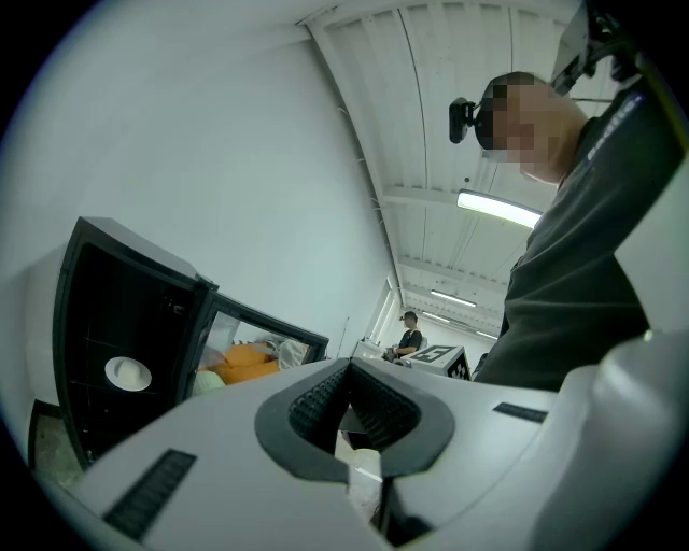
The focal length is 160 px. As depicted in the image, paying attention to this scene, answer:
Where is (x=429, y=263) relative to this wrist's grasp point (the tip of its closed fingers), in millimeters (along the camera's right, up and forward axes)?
(1634, 333, 2918)

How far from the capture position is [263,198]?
0.891 m

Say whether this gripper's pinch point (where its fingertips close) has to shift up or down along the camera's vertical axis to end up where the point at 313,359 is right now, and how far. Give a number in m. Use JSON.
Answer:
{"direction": "down", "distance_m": 0.209}

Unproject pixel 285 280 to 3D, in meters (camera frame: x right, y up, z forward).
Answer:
(-0.464, -0.025, 1.195)

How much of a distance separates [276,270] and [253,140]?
859mm

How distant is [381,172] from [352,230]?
0.858m

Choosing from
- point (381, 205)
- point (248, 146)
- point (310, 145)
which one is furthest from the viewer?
point (381, 205)

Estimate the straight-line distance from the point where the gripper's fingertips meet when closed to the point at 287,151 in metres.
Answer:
1.292

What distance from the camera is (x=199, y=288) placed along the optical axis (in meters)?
0.335

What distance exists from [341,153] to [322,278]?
1246mm

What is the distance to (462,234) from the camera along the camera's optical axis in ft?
6.660

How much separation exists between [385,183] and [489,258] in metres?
1.979

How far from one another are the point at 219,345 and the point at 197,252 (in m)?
0.591

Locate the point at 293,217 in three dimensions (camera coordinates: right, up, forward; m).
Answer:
(-0.391, 0.437, 1.124)

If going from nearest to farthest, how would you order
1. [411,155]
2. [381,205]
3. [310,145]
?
1. [310,145]
2. [411,155]
3. [381,205]

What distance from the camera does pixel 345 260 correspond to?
1825 mm

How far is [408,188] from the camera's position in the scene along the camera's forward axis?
1849 millimetres

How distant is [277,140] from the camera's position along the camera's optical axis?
827 millimetres

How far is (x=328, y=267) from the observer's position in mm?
1615

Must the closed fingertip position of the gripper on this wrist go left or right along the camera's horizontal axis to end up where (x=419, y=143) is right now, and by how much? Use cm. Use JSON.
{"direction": "right", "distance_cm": 74.0}

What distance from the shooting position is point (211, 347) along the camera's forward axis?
0.346 meters

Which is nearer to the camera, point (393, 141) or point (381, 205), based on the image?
point (393, 141)

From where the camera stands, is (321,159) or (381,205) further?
(381,205)

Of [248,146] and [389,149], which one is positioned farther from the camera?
[389,149]

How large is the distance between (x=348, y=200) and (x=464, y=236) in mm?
1767

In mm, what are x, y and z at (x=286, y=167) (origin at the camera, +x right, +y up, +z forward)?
(-410, 757, 957)

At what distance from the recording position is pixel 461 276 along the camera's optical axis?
8.849 feet
